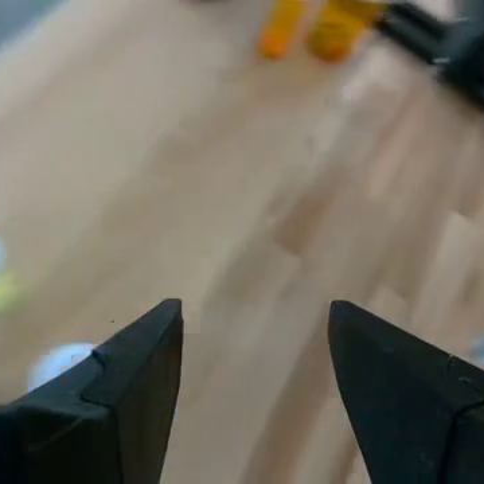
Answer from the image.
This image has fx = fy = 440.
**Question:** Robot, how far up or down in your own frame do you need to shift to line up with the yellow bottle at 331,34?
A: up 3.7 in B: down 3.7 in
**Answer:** A

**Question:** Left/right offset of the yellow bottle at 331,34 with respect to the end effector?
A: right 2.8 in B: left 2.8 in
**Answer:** A

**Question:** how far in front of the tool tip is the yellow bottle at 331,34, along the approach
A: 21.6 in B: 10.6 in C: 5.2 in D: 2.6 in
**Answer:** B

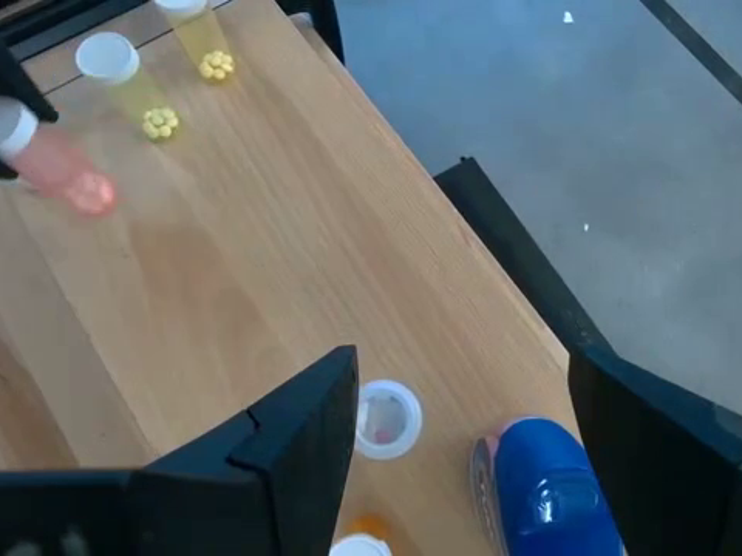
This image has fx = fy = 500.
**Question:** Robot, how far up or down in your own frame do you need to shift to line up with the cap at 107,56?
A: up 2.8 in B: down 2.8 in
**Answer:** A

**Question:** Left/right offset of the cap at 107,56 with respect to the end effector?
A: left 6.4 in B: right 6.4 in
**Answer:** A

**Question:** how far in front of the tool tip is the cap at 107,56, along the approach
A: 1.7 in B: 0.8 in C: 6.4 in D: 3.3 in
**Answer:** C

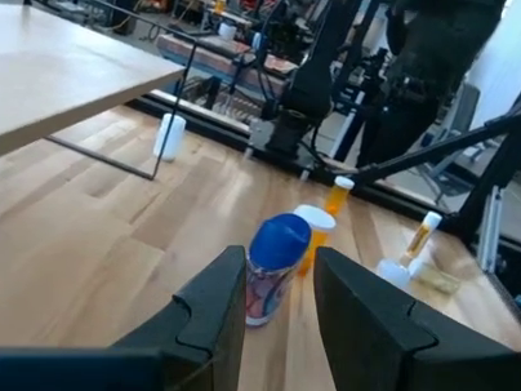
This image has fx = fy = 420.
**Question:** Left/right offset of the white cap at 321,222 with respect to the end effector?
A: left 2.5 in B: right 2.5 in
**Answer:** B

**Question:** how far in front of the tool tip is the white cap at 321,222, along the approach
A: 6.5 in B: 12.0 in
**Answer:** B

